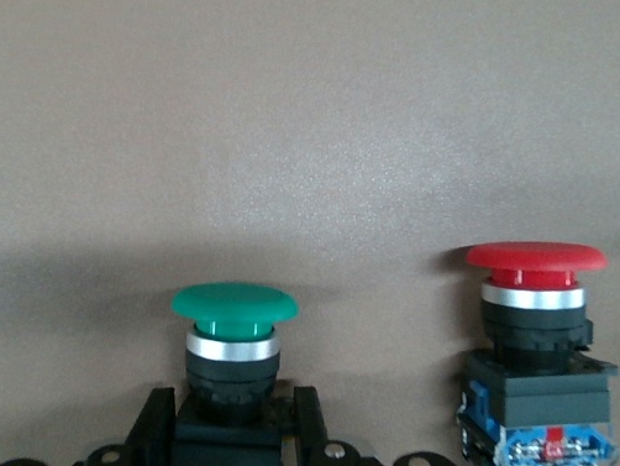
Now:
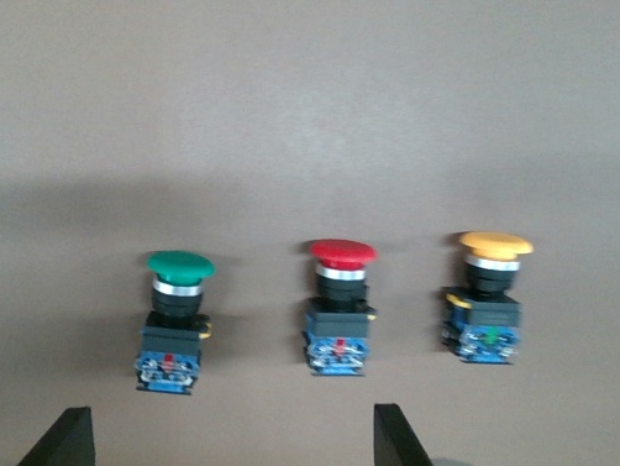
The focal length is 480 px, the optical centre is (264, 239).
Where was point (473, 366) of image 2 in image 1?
out of view
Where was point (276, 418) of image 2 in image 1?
out of view
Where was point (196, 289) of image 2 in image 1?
[268, 346]
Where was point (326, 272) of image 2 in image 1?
[509, 297]
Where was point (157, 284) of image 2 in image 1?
[195, 343]
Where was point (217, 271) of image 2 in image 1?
[303, 310]
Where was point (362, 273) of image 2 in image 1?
[581, 295]
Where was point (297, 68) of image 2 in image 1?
out of view
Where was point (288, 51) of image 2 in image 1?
out of view
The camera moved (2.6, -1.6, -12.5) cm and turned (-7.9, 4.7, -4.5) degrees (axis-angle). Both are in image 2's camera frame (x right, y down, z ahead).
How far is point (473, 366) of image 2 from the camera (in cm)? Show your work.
Match in image 1: out of view, so can't triangulate
Depth ≈ 31.9 cm
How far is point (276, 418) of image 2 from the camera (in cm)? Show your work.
Match in image 1: out of view, so can't triangulate
Depth ≈ 31.2 cm
